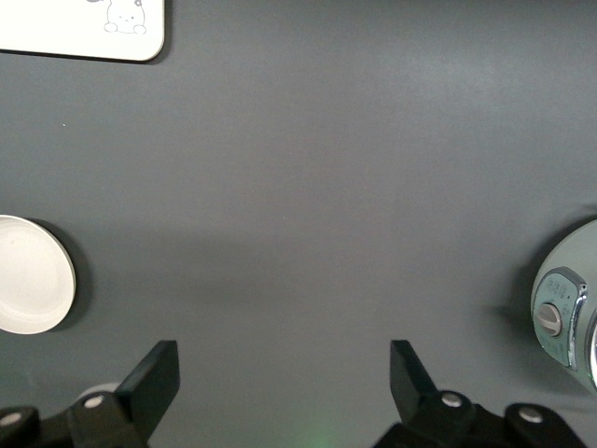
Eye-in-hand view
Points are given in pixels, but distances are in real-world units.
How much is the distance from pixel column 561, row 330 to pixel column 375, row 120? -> 345 millimetres
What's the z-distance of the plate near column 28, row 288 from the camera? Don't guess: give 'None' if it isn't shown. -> 590 millimetres
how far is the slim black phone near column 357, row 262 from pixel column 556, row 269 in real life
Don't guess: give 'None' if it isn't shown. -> None
